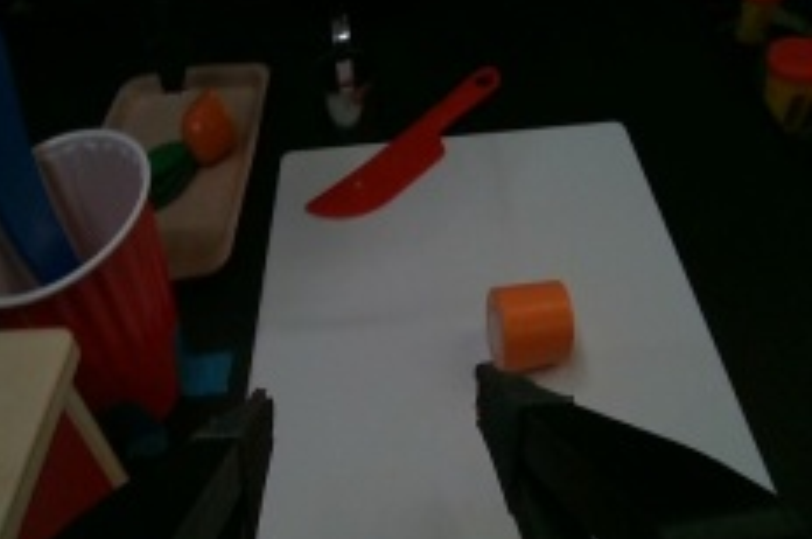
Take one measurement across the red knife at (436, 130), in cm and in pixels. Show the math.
True span ≈ 17.2 cm
Opposite edges: (330, 216), (497, 83)
Span in the image = √((497 − 330)² + (216 − 83)²) = 213 px
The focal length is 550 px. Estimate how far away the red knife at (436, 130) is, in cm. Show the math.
Depth = focal length × true span / span in the image = 550 × 17.2 / 213 = 44.4 cm
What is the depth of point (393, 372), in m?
0.327
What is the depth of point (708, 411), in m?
0.291
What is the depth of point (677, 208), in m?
0.370
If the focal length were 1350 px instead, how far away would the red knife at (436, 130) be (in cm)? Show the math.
Depth = focal length × true span / span in the image = 1350 × 17.2 / 213 = 109.0 cm
